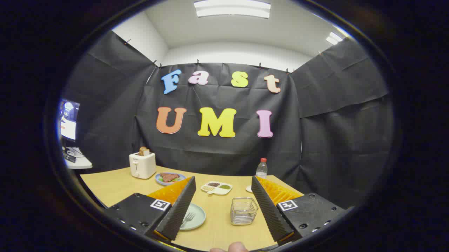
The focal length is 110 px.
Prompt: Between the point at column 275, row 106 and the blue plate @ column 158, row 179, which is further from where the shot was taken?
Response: point at column 275, row 106

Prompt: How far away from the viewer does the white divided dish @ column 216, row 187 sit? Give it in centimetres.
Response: 54.6

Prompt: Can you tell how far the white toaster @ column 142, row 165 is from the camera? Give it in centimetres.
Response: 47.3

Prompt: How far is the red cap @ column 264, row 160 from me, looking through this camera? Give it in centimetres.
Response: 55.1

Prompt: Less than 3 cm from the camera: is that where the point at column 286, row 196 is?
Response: No.

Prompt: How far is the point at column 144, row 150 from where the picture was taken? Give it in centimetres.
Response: 56.4

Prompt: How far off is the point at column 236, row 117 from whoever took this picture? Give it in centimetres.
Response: 106.0

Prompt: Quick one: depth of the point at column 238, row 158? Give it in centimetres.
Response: 97.2

